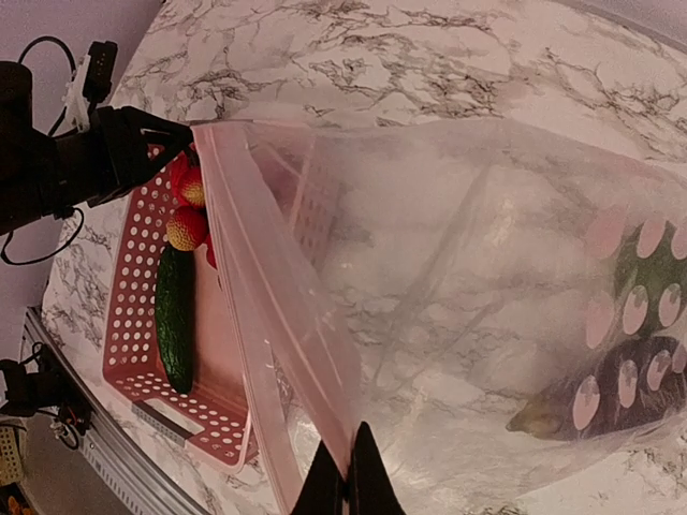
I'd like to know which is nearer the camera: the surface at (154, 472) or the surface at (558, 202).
The surface at (558, 202)
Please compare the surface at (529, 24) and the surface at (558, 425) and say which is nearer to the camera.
The surface at (558, 425)
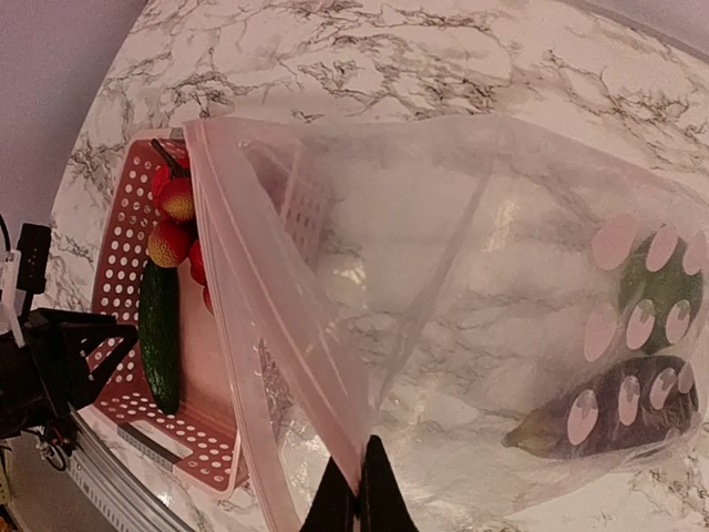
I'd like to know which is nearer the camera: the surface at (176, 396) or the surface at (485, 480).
The surface at (485, 480)
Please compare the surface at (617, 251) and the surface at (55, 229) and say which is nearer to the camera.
The surface at (617, 251)
